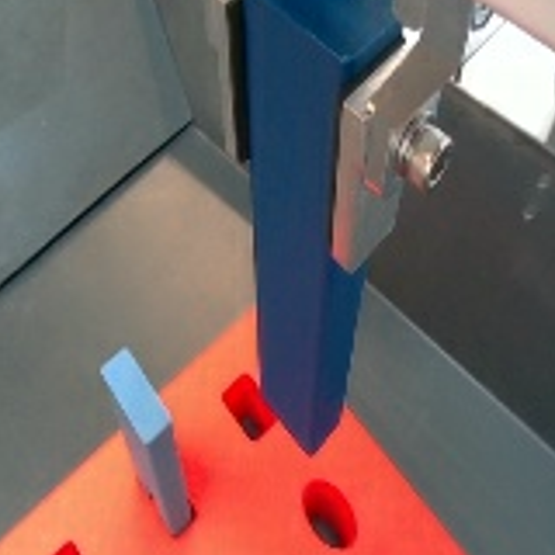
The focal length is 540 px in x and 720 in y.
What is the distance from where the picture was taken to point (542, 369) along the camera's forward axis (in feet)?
1.296

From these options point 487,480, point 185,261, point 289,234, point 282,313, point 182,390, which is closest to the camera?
point 289,234

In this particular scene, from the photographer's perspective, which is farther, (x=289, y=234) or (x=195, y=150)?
(x=195, y=150)

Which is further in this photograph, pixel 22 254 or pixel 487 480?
pixel 22 254

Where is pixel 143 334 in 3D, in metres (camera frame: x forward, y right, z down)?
(0.447, -0.110, 0.035)

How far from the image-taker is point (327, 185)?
13.6 centimetres

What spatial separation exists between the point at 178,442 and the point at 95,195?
230 mm

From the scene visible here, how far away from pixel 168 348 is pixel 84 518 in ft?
0.442

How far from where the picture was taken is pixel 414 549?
0.326 m

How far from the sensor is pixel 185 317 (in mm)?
456

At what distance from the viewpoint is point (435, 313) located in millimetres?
443

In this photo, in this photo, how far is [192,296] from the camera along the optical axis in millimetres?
466

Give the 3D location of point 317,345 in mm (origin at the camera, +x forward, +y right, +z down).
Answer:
(177, 13, 17)

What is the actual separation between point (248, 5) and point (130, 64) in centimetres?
43.6

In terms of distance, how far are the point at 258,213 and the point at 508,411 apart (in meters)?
0.335

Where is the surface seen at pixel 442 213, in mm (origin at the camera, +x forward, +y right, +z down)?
(406, 124, -36)

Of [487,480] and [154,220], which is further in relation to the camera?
[154,220]

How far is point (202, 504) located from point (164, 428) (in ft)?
0.328

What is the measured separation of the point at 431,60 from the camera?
0.355 ft

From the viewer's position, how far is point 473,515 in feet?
1.271

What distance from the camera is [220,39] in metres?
0.136

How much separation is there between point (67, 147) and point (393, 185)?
43.1 cm

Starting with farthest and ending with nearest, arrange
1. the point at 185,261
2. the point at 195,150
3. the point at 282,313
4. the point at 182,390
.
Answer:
the point at 195,150 > the point at 185,261 > the point at 182,390 > the point at 282,313
